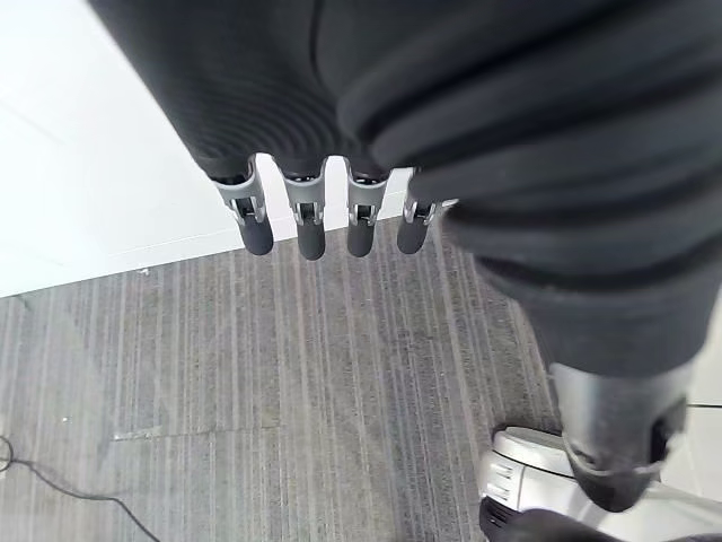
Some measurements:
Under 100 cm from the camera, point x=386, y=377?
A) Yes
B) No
A)
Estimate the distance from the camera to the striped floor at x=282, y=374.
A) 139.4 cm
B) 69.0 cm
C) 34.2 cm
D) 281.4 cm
B)
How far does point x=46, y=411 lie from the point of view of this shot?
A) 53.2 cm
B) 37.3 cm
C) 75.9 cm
C)
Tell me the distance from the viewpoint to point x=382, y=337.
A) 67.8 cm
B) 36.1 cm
A)
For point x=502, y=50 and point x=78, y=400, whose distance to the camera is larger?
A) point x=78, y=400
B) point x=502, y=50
A)
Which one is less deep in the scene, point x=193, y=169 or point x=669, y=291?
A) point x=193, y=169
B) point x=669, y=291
B)
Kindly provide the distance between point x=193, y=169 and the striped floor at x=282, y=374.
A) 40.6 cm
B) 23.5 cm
A)
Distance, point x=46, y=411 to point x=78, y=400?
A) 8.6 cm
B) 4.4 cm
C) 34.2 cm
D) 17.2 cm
A)
